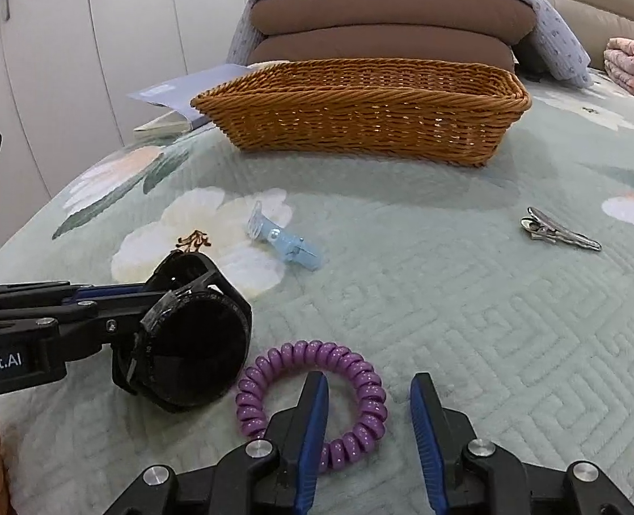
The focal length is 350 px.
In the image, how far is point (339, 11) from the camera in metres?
0.622

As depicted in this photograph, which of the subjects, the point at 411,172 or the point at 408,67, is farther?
the point at 408,67

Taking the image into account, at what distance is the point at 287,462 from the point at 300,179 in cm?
21.7

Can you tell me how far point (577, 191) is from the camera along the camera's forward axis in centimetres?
20.8

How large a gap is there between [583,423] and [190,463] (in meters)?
0.147

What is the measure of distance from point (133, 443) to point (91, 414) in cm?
3.4

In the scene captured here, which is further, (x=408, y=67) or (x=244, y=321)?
(x=408, y=67)

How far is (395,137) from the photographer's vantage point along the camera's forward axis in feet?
0.828

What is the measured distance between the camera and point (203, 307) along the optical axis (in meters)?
0.118

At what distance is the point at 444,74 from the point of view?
335 mm

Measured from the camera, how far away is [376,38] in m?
0.626

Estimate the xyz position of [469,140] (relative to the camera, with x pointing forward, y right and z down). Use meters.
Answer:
(0.225, 0.107, -0.088)

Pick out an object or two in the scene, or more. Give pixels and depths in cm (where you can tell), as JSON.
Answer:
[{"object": "watch", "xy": [194, 343], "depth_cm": 11.8}, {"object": "purple coil hair tie", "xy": [279, 360]}]

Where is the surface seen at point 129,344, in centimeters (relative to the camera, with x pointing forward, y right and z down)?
(11.7, -7.3, 3.1)

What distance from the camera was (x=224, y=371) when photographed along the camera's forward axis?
0.417 feet

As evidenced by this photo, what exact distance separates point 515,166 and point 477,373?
20.4 cm

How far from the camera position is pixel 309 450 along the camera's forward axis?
0.077m

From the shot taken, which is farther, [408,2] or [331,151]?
[408,2]
